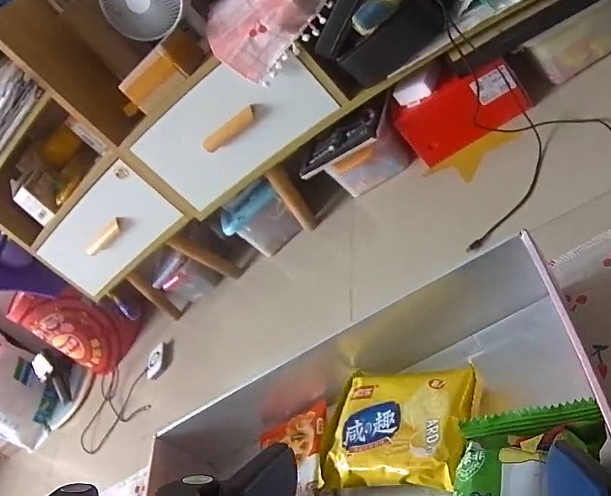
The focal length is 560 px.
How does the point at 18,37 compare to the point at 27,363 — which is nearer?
the point at 18,37

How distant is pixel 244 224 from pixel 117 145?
31.8 cm

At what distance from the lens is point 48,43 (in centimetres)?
97.0

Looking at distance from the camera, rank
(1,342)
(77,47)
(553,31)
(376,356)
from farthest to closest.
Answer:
(1,342)
(77,47)
(553,31)
(376,356)

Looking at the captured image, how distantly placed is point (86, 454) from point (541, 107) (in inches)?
53.04

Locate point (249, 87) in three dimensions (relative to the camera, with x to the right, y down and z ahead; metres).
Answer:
(-0.103, -0.275, 0.934)

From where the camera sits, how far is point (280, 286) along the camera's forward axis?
3.680ft

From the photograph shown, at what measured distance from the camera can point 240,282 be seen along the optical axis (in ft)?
4.090

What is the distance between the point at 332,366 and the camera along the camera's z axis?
28.5cm

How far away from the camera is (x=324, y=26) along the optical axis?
84.9 cm

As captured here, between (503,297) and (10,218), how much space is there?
3.980 feet

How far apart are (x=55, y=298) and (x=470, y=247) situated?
108.7cm

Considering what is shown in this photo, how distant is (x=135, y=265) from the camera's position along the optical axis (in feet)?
3.981

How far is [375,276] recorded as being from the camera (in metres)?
0.927

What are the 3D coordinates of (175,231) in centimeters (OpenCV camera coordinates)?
(-27.3, -3.8, 115.0)

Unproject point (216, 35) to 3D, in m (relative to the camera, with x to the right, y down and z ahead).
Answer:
(-0.165, -0.367, 0.913)

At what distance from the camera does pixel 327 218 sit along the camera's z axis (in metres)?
1.153

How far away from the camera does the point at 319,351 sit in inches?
11.00

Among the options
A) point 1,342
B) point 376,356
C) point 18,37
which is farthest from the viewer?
point 1,342

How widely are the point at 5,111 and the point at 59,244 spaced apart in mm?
339

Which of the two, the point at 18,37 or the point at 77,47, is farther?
the point at 77,47

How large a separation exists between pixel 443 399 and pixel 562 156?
2.264ft

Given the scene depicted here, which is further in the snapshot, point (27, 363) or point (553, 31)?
point (27, 363)
